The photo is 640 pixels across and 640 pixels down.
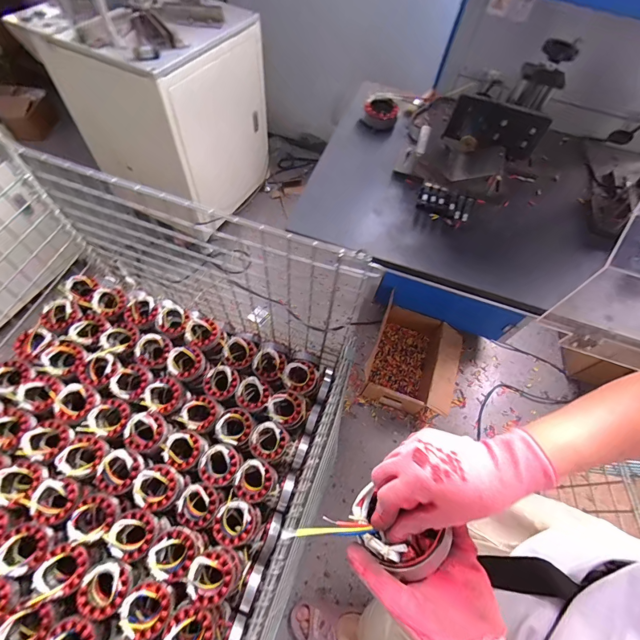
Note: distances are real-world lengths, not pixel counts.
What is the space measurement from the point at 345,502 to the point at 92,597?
71.5 centimetres

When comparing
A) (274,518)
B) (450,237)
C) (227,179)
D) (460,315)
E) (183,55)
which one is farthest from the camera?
(227,179)

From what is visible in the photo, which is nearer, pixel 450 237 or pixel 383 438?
pixel 450 237

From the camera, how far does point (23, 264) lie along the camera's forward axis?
2.659 feet

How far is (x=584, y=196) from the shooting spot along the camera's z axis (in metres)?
0.76

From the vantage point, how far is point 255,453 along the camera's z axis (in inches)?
31.57

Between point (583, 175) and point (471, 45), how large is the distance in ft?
1.46

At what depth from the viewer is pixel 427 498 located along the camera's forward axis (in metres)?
0.28

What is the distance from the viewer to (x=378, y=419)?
1.26 m

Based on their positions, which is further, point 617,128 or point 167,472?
point 617,128

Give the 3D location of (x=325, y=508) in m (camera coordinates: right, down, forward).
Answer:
(0.018, 0.613, 1.118)

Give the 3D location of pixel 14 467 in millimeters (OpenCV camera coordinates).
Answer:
(-626, 302, 703)

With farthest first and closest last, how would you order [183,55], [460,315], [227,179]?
[227,179] → [460,315] → [183,55]

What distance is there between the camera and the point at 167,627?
0.61 m

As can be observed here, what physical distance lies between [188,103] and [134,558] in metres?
1.30

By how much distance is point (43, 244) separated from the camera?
0.83 meters

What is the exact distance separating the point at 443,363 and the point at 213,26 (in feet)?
4.47

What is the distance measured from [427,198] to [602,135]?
2.016 ft

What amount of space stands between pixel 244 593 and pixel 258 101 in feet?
5.30

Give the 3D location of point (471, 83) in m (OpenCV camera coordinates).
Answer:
(0.373, -0.584, 0.847)

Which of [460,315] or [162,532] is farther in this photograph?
[460,315]

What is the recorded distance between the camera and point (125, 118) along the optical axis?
46.83 inches

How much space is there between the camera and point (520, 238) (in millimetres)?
707
